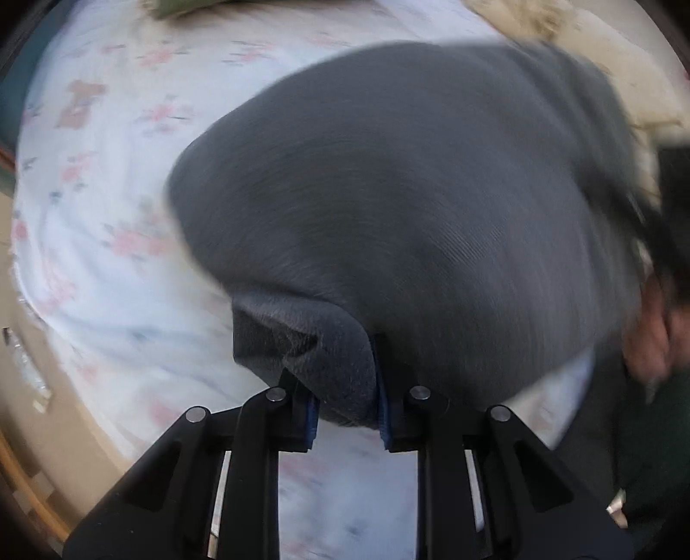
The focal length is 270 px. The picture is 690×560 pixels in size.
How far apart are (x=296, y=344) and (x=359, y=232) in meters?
0.048

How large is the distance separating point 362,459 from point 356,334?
0.142 m

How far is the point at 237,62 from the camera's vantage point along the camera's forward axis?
0.173m

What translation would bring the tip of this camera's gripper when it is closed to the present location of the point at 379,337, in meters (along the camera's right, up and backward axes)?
(0.013, 0.011, 0.029)

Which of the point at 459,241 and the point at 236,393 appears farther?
the point at 236,393

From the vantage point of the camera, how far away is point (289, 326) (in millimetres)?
91

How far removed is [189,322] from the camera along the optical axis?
0.472 feet

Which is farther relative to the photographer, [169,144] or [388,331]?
[169,144]

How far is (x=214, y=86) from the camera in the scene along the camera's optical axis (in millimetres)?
165

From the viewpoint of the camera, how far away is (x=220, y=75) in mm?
167

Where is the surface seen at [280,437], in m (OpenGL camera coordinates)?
(-0.019, -0.046, -0.064)

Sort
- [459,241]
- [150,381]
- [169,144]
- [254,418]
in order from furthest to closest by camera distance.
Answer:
[169,144]
[150,381]
[459,241]
[254,418]

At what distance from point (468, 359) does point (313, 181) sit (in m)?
0.102

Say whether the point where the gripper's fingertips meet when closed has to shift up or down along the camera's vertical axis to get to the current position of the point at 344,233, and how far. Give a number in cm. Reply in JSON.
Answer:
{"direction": "up", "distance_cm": 5.1}

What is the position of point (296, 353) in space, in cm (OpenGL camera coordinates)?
(-1.7, -2.7, -8.9)

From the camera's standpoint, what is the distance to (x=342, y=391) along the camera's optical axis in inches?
3.39

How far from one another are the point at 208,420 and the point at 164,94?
24.7 cm

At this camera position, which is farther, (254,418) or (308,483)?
(308,483)

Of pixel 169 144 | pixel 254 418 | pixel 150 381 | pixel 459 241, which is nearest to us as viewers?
pixel 254 418

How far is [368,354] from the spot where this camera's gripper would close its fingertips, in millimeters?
40

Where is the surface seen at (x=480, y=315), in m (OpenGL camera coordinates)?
(0.057, -0.016, -0.102)

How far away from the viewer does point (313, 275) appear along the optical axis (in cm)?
9.8

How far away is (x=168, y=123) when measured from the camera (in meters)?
0.150

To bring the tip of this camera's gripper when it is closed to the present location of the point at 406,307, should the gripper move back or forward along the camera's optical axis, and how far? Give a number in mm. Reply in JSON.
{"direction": "back", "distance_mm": 29}

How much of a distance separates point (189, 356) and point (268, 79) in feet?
0.760

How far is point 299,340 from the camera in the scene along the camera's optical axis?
9.1 cm

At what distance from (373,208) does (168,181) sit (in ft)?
0.466
